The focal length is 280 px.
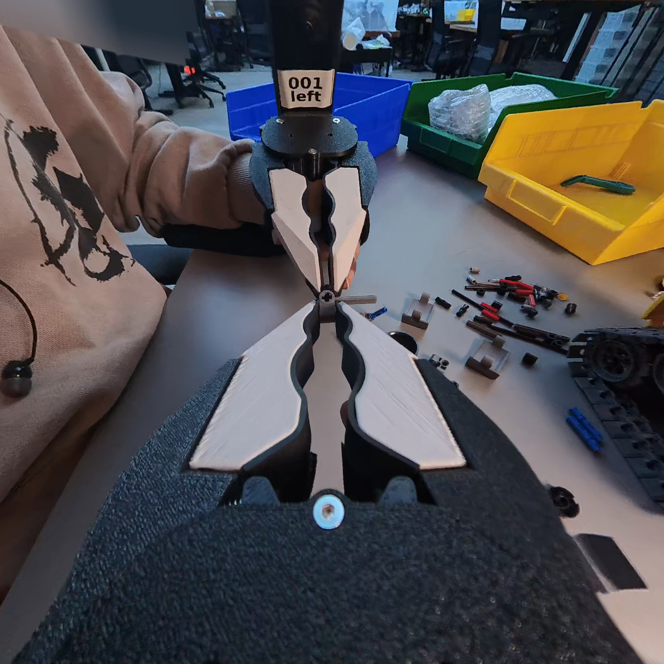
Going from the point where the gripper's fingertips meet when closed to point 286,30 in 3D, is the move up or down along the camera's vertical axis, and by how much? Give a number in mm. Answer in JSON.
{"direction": "up", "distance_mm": 163}

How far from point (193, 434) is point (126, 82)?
41.9 centimetres

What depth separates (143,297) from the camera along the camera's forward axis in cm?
25.4

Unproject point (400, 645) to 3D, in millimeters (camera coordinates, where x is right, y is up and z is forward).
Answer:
(9, -42, 38)

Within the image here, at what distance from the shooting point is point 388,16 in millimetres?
2058

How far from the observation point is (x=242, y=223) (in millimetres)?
331

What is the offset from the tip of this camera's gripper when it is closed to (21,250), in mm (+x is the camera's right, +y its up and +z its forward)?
(-185, 34, 13)

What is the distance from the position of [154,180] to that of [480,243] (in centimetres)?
38.7

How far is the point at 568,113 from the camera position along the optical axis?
38.3 cm

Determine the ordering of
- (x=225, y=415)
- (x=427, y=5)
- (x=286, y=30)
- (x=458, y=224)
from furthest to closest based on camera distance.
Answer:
(x=427, y=5) → (x=458, y=224) → (x=286, y=30) → (x=225, y=415)

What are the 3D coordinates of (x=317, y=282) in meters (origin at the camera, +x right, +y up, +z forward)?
(-0.009, 0.029, 0.165)

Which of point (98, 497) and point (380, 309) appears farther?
point (380, 309)

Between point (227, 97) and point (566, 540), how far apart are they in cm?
61.5

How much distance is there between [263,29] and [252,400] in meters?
4.897

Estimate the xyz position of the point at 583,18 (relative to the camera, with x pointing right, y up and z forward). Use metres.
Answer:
(3.053, 3.795, 3.376)

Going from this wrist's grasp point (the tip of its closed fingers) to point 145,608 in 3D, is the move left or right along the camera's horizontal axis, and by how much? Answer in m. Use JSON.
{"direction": "left", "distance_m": 0.027}

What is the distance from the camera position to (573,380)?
0.220m

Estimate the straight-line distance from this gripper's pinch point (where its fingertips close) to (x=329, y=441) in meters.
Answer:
0.096

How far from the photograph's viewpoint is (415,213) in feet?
1.312

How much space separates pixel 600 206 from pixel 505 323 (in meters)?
0.325

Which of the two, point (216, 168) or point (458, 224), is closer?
point (216, 168)

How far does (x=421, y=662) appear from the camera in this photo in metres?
0.037

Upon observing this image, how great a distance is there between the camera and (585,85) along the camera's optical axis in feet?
1.653

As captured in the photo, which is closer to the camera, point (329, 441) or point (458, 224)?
point (329, 441)

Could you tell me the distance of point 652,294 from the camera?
286 mm

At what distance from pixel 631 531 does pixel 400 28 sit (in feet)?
23.444

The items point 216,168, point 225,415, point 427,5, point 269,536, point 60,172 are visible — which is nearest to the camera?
point 269,536
